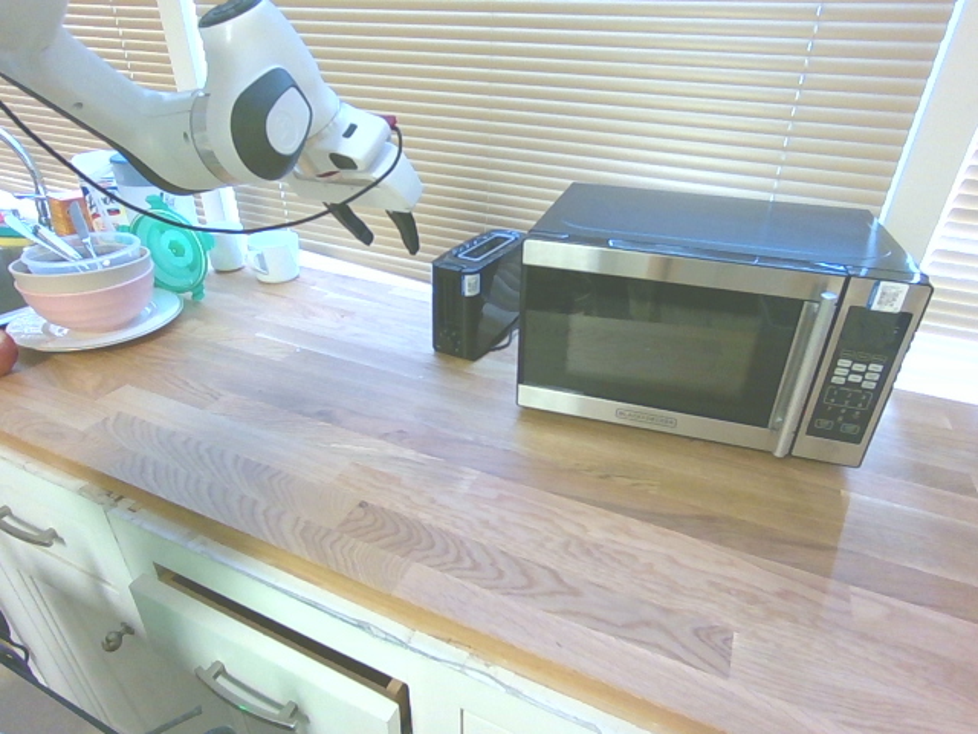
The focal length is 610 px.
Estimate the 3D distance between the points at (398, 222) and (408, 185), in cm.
8.1
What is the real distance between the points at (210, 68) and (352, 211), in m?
0.285
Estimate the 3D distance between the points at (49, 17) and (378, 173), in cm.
32.1
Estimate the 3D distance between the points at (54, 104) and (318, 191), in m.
0.303
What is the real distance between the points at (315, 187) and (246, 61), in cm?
22.1
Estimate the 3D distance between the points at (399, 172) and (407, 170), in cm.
1.2
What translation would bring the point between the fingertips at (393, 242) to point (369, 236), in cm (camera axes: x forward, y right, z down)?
1.2, -3.7, -1.1
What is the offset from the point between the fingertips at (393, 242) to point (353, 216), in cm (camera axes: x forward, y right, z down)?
-2.3, -5.1, -3.1
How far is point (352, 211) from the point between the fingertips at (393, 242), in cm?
6.9
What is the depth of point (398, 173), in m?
0.685
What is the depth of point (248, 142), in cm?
55.0
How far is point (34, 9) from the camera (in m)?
0.385
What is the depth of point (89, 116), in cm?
53.2
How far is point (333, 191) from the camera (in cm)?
76.1
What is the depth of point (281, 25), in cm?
58.1
